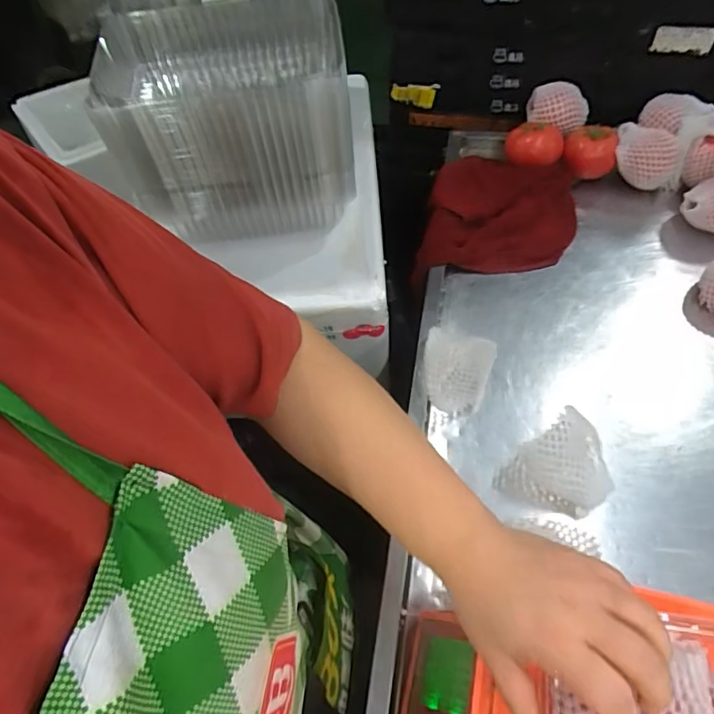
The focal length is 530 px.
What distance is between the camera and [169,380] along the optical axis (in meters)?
0.262

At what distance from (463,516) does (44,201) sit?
29.0cm

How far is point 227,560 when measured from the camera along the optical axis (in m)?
0.246

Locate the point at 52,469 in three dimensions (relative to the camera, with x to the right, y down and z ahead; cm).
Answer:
(-11.4, 4.2, 19.9)

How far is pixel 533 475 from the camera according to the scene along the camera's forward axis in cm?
55.4

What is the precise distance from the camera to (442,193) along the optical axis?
31.10 inches

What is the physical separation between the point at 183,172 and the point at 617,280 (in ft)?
1.945

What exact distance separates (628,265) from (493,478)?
1.258 ft

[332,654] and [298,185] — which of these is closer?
[332,654]

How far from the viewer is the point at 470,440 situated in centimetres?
62.7

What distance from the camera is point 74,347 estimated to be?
217 millimetres

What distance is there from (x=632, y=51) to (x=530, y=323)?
0.463 metres

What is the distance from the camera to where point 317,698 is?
44.7 centimetres

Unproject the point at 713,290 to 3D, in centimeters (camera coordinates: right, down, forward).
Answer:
(46.8, -8.8, 69.5)

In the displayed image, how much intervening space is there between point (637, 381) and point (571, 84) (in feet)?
1.655

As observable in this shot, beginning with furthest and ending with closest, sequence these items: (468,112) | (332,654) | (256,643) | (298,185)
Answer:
(468,112)
(298,185)
(332,654)
(256,643)

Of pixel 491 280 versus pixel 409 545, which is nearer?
pixel 409 545

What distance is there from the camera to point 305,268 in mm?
710

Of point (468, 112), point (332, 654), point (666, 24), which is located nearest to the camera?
point (332, 654)

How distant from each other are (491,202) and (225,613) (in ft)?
2.264

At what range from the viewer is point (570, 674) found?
292 millimetres

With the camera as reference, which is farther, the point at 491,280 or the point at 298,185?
the point at 491,280

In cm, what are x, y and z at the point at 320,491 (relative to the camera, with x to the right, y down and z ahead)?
(-4.5, 16.7, 65.5)
